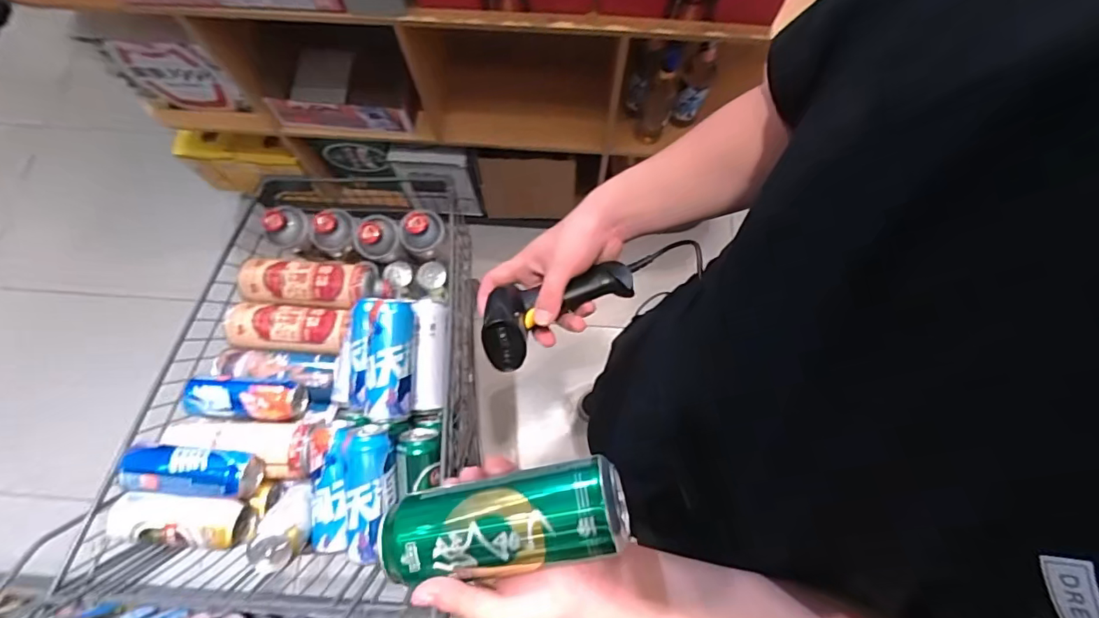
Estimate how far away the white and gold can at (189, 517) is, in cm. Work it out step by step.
Opposite edges: (107, 514), (254, 526)
Actual span ≈ 20.4 cm
Span in the image = √((254 − 107)² + (526 − 514)²) = 147 px
Focal length ≈ 500 px
Distance = focal length × actual span ÷ span in the image = 500 × 20.4 ÷ 147 = 69.4 cm
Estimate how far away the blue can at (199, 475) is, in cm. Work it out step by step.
Opposite edges: (118, 465), (264, 476)
Actual span ≈ 20.4 cm
Span in the image = √((264 − 118)² + (476 − 465)²) = 146 px
Distance = focal length × actual span ÷ span in the image = 500 × 20.4 ÷ 146 = 69.9 cm
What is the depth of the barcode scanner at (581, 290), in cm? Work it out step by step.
Opposite edges: (486, 356), (628, 266)
Actual span ≈ 16.3 cm
Span in the image = √((628 − 486)² + (356 − 266)²) = 168 px
Distance = focal length × actual span ÷ span in the image = 500 × 16.3 ÷ 168 = 48.5 cm
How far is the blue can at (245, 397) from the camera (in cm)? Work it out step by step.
Opposite edges: (182, 397), (308, 403)
Actual span ≈ 20.1 cm
Span in the image = √((308 − 182)² + (403 − 397)²) = 126 px
Distance = focal length × actual span ÷ span in the image = 500 × 20.1 ÷ 126 = 79.8 cm
